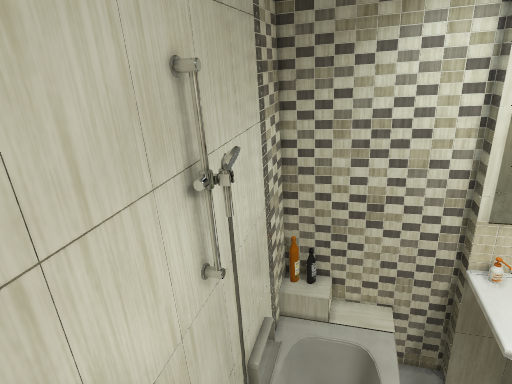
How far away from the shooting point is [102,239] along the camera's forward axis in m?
0.571

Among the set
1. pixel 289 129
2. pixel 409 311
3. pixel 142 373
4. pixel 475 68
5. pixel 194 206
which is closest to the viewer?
pixel 142 373

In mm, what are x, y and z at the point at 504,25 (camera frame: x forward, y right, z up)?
(1397, 1058, 709)

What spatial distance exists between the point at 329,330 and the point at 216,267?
4.119 ft

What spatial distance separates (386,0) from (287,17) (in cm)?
45.6

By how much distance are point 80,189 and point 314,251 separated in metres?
1.716

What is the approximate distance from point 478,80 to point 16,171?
69.63 inches

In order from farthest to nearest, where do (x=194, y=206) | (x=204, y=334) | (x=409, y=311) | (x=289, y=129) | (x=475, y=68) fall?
(x=409, y=311) > (x=289, y=129) > (x=475, y=68) > (x=204, y=334) > (x=194, y=206)

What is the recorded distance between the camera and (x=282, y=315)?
6.746ft

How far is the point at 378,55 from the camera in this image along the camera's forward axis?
5.152 ft

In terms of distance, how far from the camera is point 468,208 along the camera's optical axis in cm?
171.1

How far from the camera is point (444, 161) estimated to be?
1659 millimetres

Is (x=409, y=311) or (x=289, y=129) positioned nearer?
(x=289, y=129)

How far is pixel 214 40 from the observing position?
971 mm

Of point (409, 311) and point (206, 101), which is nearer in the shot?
point (206, 101)

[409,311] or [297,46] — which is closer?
[297,46]

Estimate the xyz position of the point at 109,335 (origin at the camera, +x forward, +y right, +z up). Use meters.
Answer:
(0.599, -0.267, -0.262)

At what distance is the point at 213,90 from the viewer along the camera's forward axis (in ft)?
3.215

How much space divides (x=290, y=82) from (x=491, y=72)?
91.2cm

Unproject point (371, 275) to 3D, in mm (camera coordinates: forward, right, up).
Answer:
(2012, 708, -512)

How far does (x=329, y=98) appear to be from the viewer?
1705 millimetres

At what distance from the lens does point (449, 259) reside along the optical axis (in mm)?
1838

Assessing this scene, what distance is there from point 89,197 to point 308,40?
1.437 m
